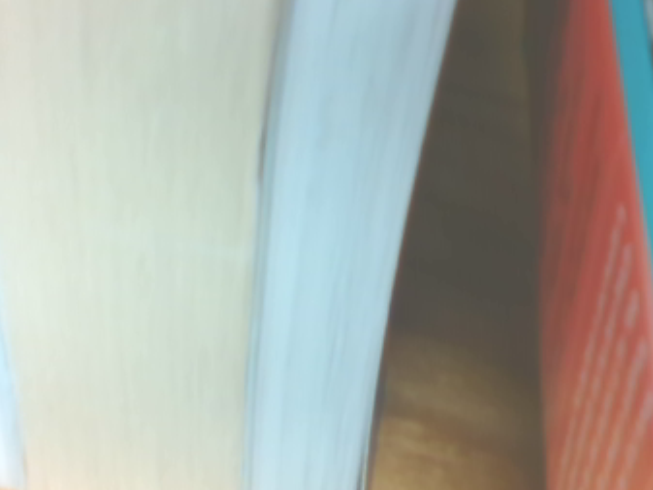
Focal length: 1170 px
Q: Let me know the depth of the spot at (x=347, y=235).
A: The depth is 5.8 in.
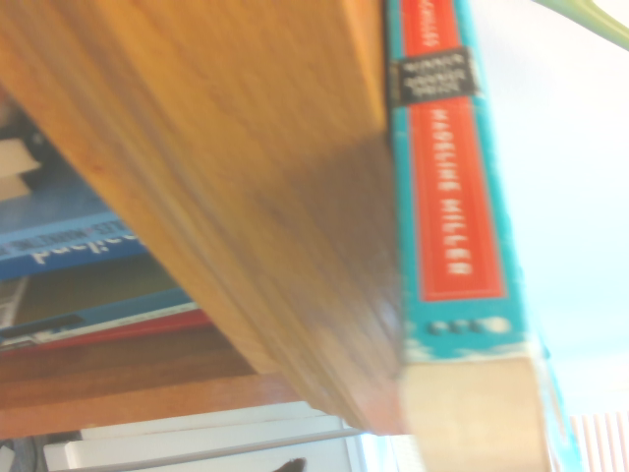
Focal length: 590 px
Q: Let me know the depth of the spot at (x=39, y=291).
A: The depth is 15.1 in.
